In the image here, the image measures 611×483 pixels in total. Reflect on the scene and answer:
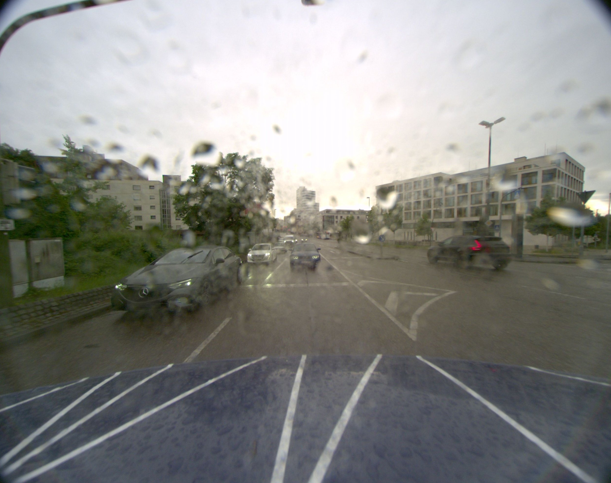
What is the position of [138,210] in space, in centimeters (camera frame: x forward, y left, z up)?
(6007, 4499, 822)

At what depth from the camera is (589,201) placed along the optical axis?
44.1 feet

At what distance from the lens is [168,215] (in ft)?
208

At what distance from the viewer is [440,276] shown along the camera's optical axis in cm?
963

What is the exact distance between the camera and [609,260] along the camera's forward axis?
49.5 ft

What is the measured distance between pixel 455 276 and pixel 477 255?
1.33 m

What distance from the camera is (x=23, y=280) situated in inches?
217

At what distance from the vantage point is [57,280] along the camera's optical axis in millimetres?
6369

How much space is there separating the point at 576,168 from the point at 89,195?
97.6 meters

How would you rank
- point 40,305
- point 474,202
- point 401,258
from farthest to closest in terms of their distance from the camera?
point 474,202
point 401,258
point 40,305

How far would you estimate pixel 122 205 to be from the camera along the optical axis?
167 ft

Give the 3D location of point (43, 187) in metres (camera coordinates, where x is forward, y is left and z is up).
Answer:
(7.16, 8.41, 1.73)

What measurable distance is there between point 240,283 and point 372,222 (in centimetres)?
4122

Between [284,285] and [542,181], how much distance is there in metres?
67.7

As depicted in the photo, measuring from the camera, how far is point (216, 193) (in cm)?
1858

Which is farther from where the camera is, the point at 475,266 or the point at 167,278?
the point at 475,266

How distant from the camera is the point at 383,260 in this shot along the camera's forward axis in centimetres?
1577

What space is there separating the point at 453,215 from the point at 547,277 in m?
64.7

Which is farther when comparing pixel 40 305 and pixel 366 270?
pixel 366 270

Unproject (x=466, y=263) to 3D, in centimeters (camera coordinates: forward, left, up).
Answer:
(1038, -748, -102)

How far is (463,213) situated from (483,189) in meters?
7.07

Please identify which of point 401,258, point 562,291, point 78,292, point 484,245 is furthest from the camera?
point 401,258
